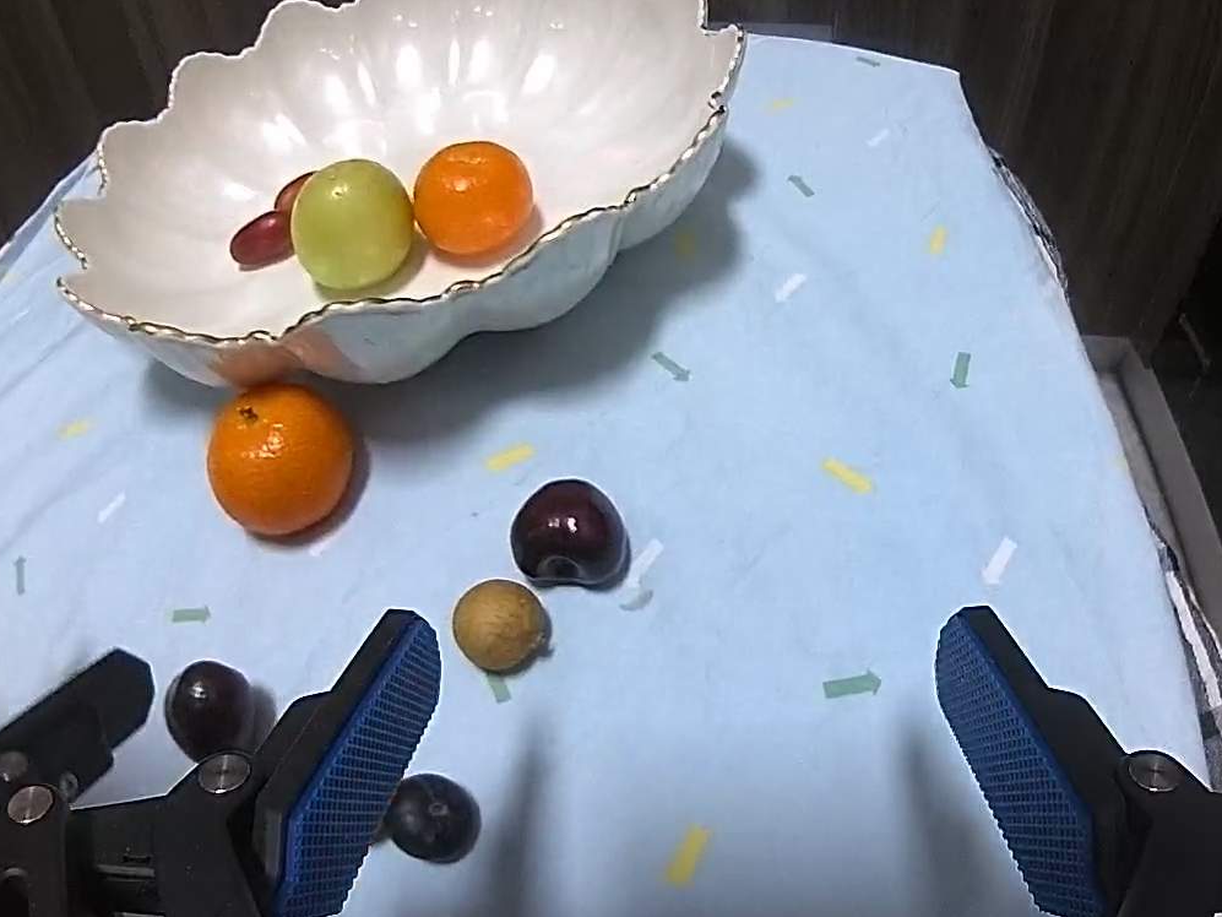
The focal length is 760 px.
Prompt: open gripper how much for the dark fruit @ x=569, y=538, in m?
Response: 0.030 m, roughly.

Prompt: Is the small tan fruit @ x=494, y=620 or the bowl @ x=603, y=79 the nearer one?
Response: That's the small tan fruit.

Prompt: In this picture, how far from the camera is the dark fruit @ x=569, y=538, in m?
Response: Close to 0.187 m.

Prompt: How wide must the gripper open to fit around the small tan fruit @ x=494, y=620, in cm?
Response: Roughly 2.3 cm.

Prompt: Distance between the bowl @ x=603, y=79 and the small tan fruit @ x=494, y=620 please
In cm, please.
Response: They're about 25.8 cm apart.

